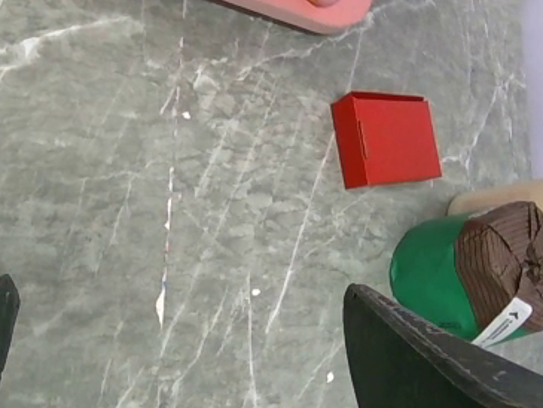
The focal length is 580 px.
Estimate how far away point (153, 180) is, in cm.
40.2
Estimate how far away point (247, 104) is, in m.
0.47
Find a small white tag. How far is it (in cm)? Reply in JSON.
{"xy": [518, 310], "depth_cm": 46.7}
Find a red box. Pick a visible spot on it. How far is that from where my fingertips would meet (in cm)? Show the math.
Where the fingertips would meet: pixel (177, 293), depth ≈ 14.9 cm
Red box: pixel (383, 130), depth ≈ 53.7 cm
Ahead = object depth − fingertip depth = 53.7 − 14.9 = 38.8 cm
Right of the fingertips ≈ 17.5 cm
Down from the fingertips ≈ -10.4 cm
Straight-line distance = √(ahead² + right² + down²) = √(38.8² + 17.5² + (-10.4)²) = 43.8 cm
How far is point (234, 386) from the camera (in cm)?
42.0
